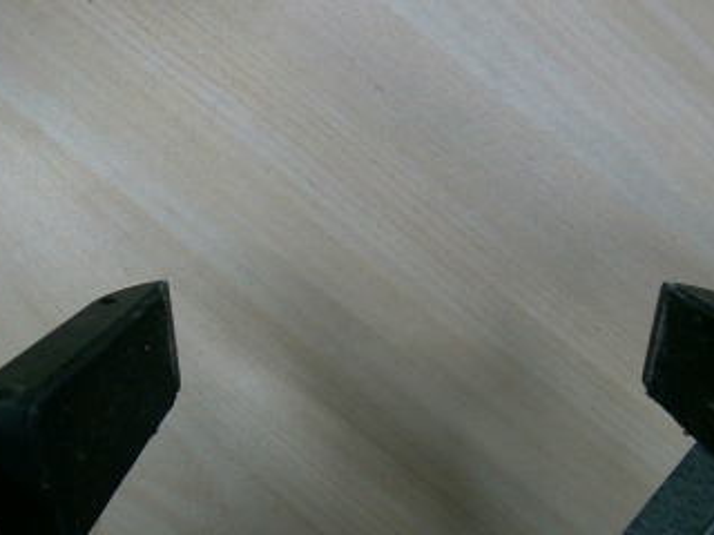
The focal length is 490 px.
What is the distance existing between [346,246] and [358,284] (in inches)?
0.41

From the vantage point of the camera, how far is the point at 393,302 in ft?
0.421

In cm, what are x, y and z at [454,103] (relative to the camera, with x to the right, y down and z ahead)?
(2.6, -4.3, 12.7)

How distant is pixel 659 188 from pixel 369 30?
87 mm

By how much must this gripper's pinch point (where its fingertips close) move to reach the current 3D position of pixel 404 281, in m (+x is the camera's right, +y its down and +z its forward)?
(0.001, -0.003, 0.016)

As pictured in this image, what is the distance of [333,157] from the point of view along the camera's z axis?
128mm

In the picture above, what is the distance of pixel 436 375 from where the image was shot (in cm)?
12.8

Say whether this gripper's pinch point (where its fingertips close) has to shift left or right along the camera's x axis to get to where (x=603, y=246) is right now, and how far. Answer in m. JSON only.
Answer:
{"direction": "right", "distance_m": 0.054}

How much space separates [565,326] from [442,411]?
0.040 m

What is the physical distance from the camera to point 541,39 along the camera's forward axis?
0.412 feet

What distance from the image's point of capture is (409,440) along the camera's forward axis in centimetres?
12.9

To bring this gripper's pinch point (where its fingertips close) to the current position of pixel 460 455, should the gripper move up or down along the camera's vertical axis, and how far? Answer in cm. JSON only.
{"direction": "down", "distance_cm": 4.4}

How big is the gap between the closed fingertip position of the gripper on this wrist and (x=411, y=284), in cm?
1.6

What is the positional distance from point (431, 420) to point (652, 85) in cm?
10.6

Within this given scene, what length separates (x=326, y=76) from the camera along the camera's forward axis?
0.417ft

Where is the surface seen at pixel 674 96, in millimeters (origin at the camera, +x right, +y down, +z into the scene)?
(84, -45, 125)

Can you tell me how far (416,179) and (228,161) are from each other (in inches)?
1.95

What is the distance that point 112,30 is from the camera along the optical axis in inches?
5.05

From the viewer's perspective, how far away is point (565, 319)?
127 mm

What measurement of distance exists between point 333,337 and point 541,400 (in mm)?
58

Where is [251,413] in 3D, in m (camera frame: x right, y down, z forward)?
(-0.028, 0.039, 0.130)

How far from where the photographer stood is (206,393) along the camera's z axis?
0.131 meters
